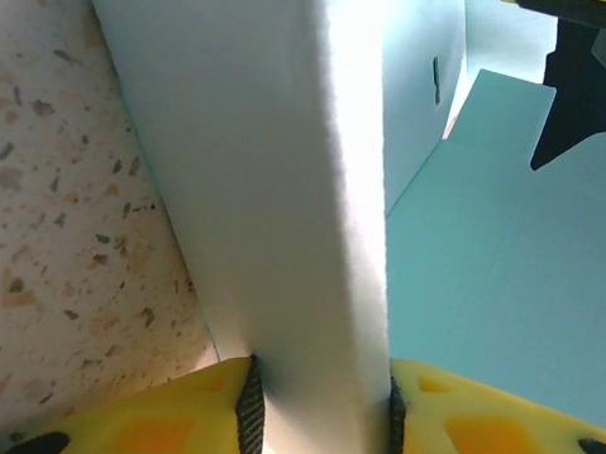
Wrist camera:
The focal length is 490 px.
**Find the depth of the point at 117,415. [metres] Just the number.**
0.069

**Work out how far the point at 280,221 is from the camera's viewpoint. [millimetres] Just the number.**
61

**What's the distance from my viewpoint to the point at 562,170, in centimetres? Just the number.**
17.8

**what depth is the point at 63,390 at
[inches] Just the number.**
2.9

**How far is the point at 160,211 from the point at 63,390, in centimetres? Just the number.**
3.1

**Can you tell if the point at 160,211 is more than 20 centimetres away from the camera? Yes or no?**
No.

